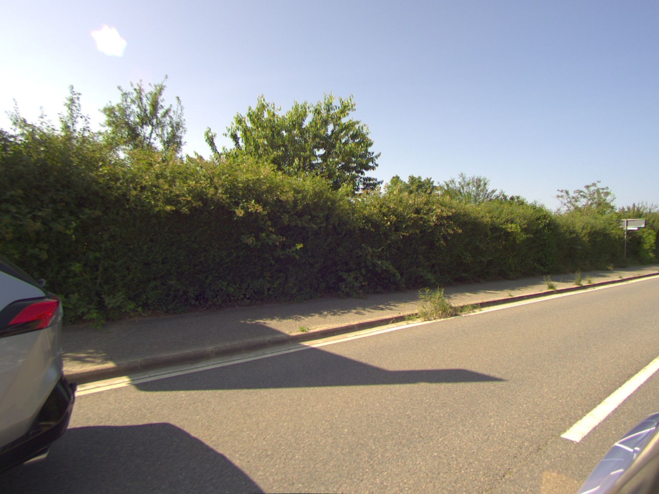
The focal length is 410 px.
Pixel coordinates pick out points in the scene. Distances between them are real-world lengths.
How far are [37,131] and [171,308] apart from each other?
14.2 ft

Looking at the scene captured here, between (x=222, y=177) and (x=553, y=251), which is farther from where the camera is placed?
(x=553, y=251)

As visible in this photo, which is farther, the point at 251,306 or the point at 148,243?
the point at 251,306

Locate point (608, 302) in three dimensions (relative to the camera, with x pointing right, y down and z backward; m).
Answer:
(7.63, 1.47, -11.85)

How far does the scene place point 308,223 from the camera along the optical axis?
10286mm

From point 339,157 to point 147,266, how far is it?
8.84 m

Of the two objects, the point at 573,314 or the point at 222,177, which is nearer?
the point at 222,177

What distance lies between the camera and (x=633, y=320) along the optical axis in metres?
8.88

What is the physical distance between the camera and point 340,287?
36.2 ft

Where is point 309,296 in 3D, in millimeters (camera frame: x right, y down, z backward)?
(-509, 1163, -9984)

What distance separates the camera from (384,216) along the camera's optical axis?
1226 cm

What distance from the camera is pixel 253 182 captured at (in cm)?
984

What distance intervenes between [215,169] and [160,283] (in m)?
2.62

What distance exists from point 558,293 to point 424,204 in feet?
17.5

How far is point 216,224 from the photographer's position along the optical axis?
8542mm

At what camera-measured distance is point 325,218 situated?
35.6 ft

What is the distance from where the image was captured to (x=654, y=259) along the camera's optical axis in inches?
1462

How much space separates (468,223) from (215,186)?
33.5ft

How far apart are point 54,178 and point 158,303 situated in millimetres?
2779

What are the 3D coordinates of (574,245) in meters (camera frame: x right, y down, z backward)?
(13.73, -0.07, -24.10)

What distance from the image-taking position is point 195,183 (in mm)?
7895

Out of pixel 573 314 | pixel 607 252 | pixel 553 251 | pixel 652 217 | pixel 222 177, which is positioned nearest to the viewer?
pixel 222 177

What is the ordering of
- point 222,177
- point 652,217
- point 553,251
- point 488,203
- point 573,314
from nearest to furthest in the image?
point 222,177 < point 573,314 < point 488,203 < point 553,251 < point 652,217
